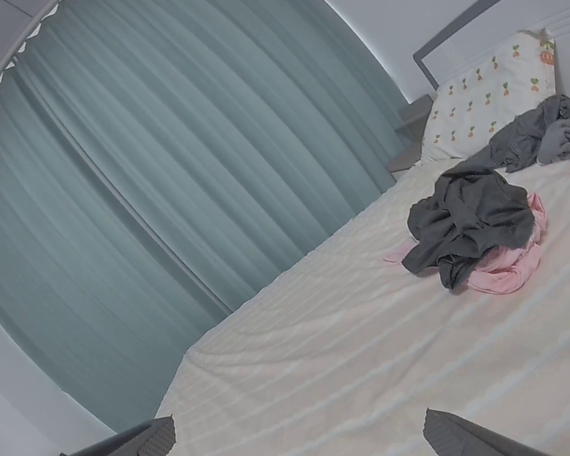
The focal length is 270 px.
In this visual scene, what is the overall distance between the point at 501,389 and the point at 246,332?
917 millimetres

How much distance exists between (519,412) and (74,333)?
232.8 cm

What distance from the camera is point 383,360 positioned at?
403 millimetres

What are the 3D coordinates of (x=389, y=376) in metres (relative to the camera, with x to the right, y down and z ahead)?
(0.170, 0.232, 0.363)

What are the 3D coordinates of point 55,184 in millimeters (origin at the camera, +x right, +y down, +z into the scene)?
(-1464, -351, 1430)

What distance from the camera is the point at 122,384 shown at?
163.1 cm

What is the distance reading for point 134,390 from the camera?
165.0 cm

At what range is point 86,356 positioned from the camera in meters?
1.57

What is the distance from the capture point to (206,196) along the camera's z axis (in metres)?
1.50

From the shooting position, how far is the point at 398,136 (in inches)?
63.19

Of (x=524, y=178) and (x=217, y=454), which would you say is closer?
(x=217, y=454)

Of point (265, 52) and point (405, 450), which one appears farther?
point (265, 52)

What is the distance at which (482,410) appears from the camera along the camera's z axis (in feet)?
0.71

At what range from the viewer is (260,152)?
4.906 feet

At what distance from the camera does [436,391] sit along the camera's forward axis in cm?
28.3

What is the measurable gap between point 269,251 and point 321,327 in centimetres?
95.1

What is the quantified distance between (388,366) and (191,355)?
119.1 centimetres

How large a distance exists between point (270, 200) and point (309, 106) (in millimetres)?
576

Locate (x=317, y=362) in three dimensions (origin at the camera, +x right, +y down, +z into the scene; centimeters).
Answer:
(7.2, 29.0, 52.8)

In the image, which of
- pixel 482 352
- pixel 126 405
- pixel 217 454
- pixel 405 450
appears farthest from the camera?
pixel 126 405

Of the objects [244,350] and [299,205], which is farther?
[299,205]

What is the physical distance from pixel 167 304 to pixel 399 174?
1.65 metres

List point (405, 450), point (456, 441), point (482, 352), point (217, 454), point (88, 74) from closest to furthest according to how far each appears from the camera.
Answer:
point (456, 441)
point (405, 450)
point (482, 352)
point (217, 454)
point (88, 74)
